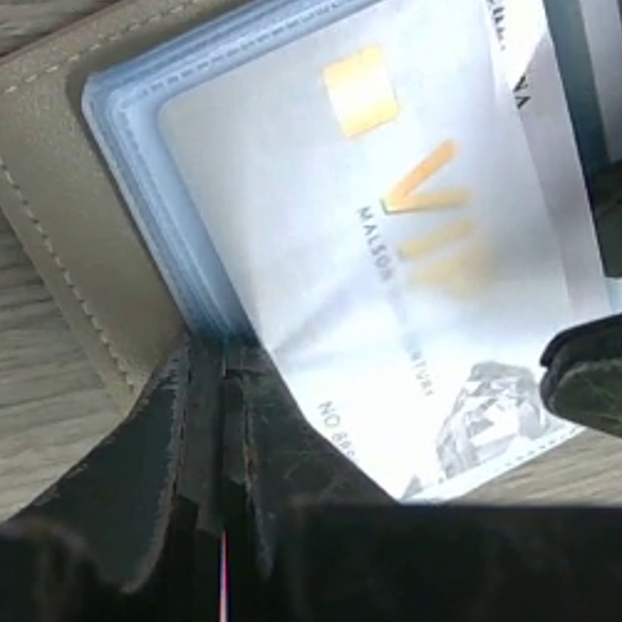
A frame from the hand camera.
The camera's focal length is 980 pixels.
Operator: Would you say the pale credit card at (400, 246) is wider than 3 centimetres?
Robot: Yep.
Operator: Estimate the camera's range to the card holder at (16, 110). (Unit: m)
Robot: 0.129 metres, roughly.
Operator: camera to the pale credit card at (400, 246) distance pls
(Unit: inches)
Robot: Around 5.6 inches.
